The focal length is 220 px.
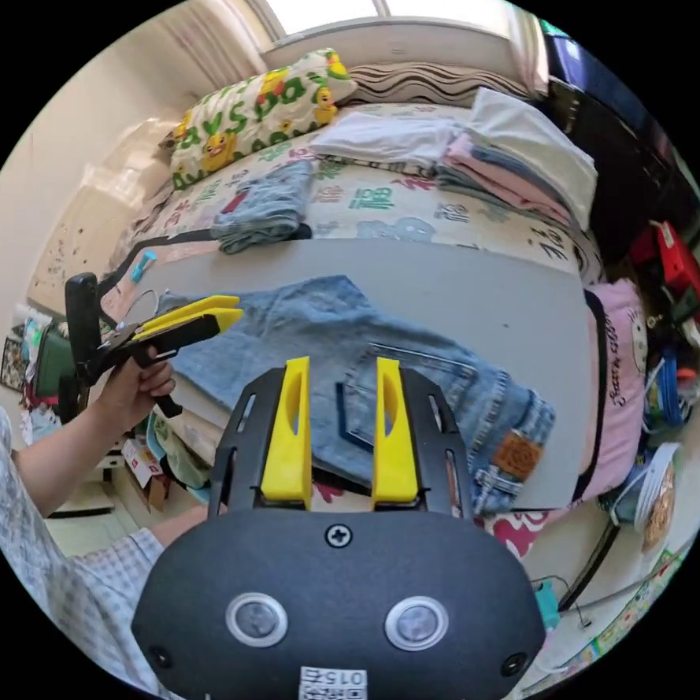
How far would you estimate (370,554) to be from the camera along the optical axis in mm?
38

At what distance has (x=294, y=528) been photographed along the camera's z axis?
42 millimetres

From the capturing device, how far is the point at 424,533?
0.135ft

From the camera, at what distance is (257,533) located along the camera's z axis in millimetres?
40

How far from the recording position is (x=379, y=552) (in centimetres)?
3.8

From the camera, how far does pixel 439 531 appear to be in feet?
0.135

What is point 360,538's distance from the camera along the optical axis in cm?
4.1

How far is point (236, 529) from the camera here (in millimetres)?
40

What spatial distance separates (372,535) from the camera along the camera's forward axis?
0.136ft
